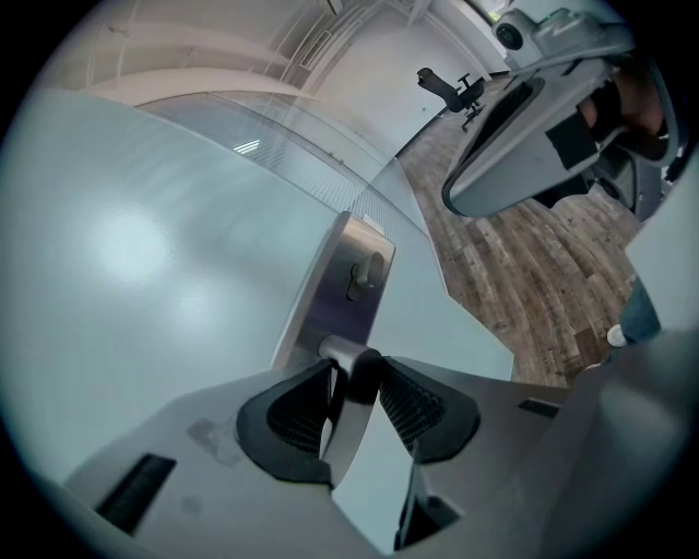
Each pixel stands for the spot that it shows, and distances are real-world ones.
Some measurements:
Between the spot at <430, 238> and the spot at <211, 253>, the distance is 162.0 centimetres.
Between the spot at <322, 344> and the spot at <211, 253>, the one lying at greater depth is the spot at <211, 253>.
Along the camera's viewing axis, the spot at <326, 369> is 8.5 centimetres out.
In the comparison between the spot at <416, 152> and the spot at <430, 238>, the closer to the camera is the spot at <430, 238>.
